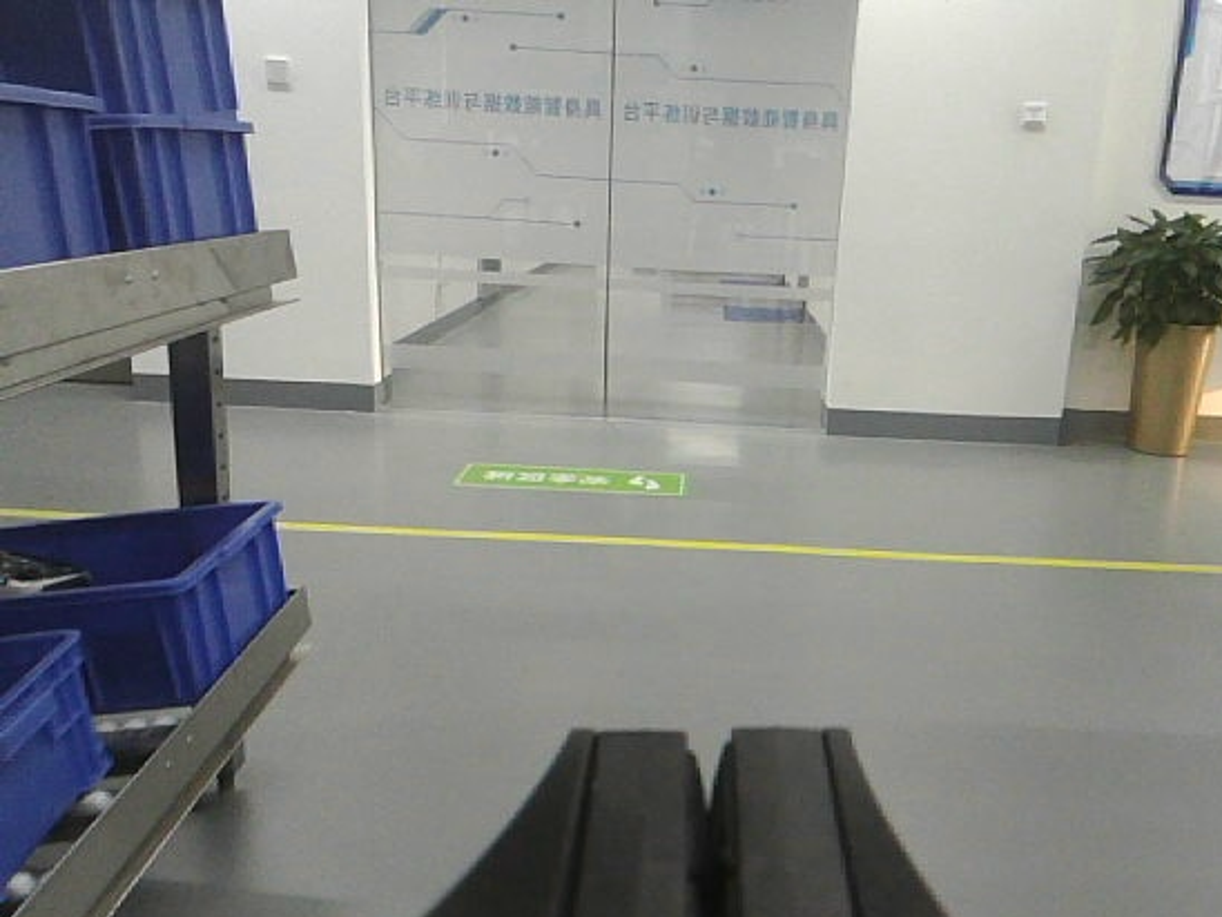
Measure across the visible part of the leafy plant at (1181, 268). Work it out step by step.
Actual size ≈ 42.6 cm
Opposite edges: (1181, 215), (1181, 324)
Apparent size = 324 - 215 = 109 px
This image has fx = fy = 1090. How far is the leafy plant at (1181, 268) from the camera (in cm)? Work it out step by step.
Distance = focal length * actual size / apparent size = 1090 * 42.6 / 109 = 426.0 cm
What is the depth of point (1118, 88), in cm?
430.5
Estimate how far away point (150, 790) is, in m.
1.175
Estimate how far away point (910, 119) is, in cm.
412.5
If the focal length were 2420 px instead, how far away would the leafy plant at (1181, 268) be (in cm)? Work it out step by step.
Distance = focal length * actual size / apparent size = 2420 * 42.6 / 109 = 945.8 cm
